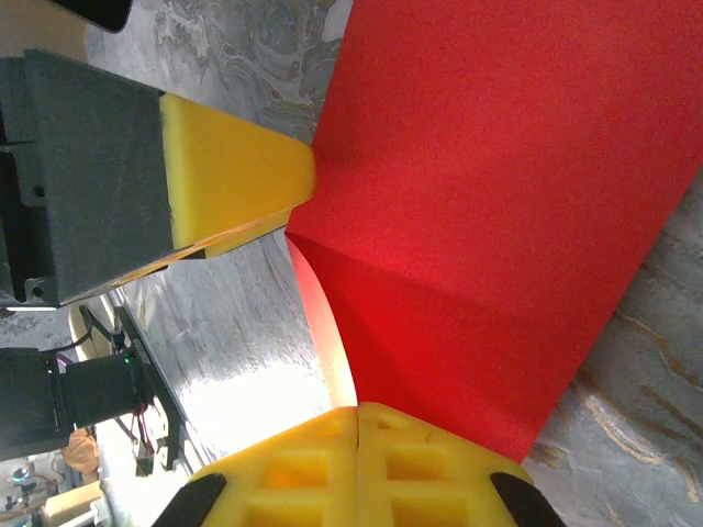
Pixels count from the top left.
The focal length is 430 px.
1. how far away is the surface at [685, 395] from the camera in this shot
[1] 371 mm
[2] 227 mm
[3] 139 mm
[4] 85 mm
4
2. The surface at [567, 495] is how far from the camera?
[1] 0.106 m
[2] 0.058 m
1
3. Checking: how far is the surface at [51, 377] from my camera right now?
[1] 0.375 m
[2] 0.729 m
1
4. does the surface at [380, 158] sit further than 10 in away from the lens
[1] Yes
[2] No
2
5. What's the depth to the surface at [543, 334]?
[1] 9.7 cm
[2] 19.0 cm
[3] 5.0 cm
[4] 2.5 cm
1
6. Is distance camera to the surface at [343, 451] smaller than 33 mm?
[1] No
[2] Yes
1
